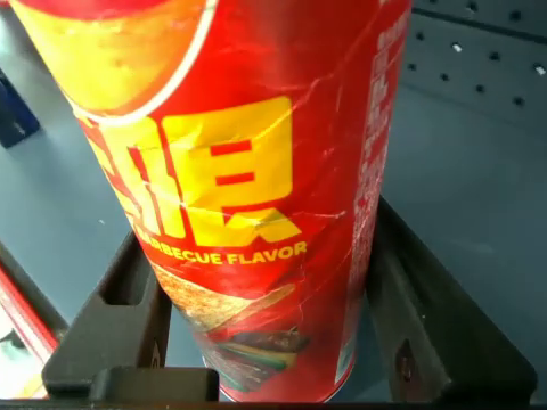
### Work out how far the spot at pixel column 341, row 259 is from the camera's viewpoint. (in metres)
Approx. 0.082 m

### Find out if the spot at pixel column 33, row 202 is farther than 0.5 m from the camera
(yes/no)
No

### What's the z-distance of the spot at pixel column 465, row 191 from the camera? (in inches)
Approx. 9.5 in

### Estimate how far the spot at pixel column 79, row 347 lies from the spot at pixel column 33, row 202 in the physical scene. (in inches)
Approx. 8.8 in

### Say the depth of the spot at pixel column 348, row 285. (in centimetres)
Approx. 9.1 cm

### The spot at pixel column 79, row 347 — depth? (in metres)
Approx. 0.070 m

